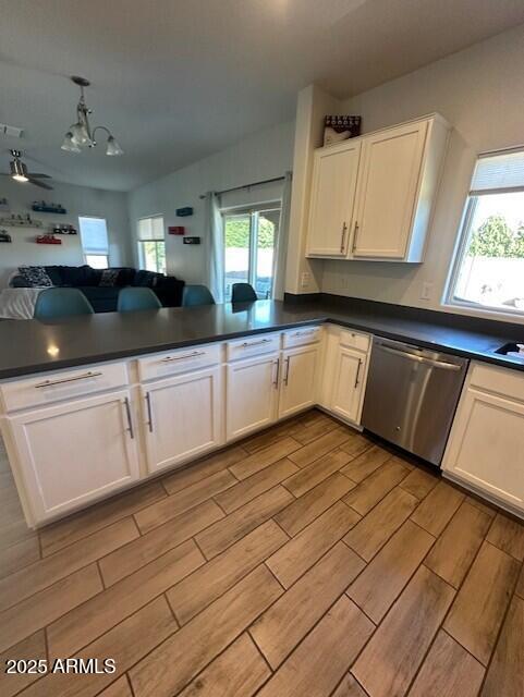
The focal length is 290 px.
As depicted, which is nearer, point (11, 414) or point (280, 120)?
point (11, 414)

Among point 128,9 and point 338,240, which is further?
point 338,240

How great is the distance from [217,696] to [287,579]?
0.46 m

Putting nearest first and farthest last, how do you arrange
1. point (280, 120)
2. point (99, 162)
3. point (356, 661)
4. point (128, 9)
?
point (356, 661)
point (128, 9)
point (280, 120)
point (99, 162)

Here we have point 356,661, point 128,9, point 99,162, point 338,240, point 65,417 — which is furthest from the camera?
point 99,162

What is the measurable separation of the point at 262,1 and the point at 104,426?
2.47 meters

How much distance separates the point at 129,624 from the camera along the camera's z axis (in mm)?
1147

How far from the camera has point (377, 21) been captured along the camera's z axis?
173 centimetres

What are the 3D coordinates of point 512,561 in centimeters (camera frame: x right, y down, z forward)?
(123, 105, 144)

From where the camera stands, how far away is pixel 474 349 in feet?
5.66

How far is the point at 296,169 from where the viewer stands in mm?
2693

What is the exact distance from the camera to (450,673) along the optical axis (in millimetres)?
1048

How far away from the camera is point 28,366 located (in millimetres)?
1206

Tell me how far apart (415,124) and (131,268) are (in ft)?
22.9

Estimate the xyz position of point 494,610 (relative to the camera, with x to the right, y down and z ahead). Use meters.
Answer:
(0.98, 1.11, 1.24)

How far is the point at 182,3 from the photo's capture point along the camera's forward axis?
1.66 m

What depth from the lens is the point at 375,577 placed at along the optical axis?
1349mm

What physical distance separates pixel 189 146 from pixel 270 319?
3.31 m

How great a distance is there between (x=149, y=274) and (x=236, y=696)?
6.41 meters

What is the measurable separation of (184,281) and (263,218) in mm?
2337

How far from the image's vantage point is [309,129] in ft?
8.23

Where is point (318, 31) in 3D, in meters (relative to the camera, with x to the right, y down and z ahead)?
(0.35, -1.99, 1.84)

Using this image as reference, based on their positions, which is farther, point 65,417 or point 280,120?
point 280,120
